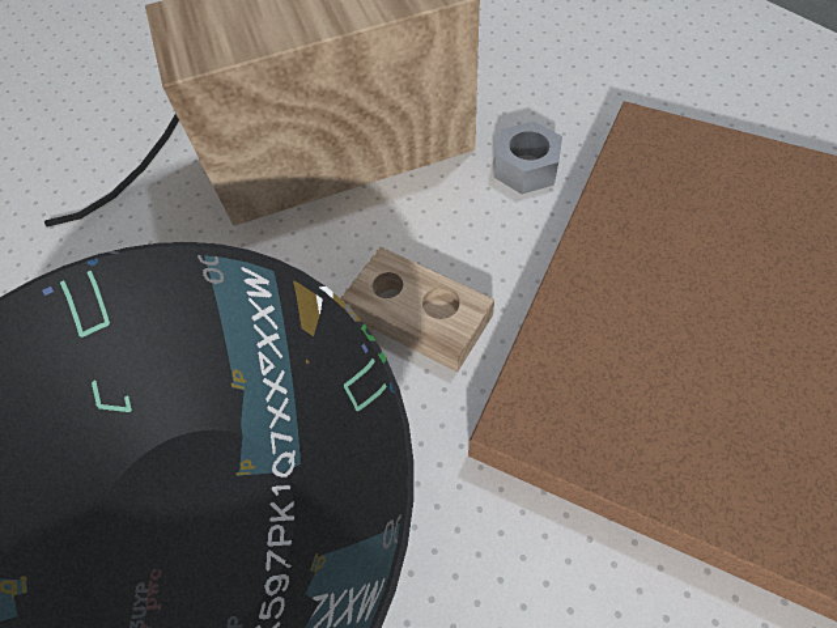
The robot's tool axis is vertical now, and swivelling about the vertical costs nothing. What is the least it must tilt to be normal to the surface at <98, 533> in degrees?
2
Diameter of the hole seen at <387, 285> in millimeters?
14
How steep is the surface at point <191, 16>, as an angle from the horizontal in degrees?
0
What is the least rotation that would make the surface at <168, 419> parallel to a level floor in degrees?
47
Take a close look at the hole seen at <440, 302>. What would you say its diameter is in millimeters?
17
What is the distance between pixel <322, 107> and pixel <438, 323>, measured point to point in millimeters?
112
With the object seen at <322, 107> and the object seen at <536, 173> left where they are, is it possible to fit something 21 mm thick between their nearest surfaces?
no
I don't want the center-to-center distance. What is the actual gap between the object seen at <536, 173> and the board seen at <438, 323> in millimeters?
72
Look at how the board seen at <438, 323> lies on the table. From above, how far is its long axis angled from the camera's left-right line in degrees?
31
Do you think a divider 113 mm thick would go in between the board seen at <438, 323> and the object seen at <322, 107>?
no
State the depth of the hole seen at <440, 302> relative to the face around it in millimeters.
7
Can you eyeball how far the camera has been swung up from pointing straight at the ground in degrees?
31
